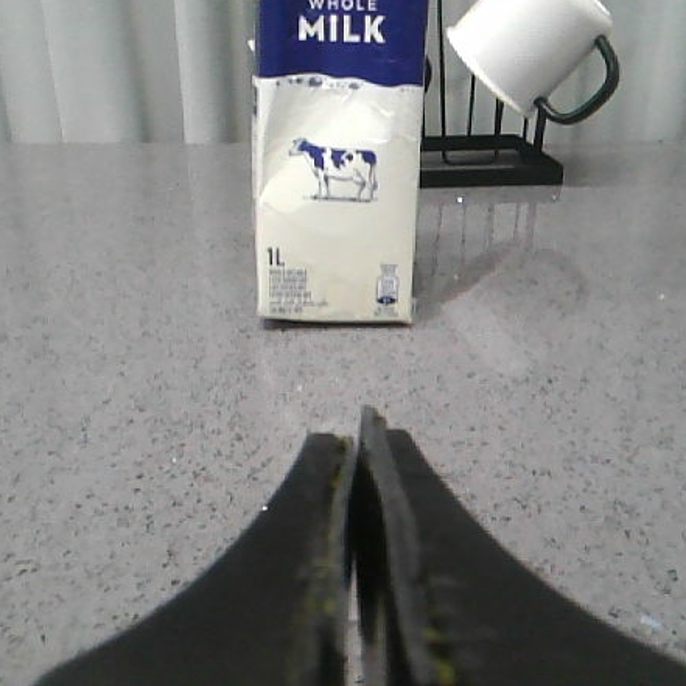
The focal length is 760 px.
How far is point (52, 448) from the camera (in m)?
0.275
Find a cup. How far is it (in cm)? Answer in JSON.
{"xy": [537, 21], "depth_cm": 52.5}
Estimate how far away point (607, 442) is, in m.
0.278
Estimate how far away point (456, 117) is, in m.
0.760
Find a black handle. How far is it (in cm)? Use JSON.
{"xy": [604, 94], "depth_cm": 54.7}
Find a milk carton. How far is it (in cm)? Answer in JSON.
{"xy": [341, 28], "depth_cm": 31.5}
